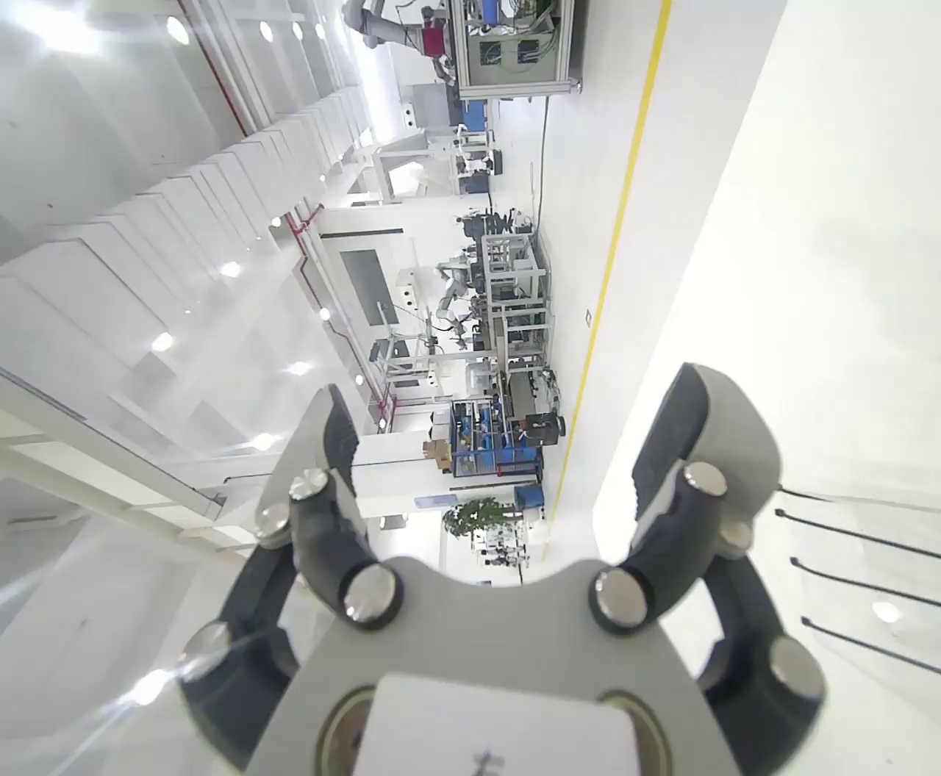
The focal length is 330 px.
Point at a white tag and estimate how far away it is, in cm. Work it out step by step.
Position in the image: (426, 726)
Opposite edges: (367, 725), (632, 725)
Size in pixels = 632 - 367 = 265 px
Actual size ~ 3.5 cm
Distance = focal length * actual size / size in pixels = 330 * 3.5 / 265 = 4.4 cm
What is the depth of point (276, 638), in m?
0.068
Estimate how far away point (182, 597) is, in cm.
306.9
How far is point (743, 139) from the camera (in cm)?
26.6
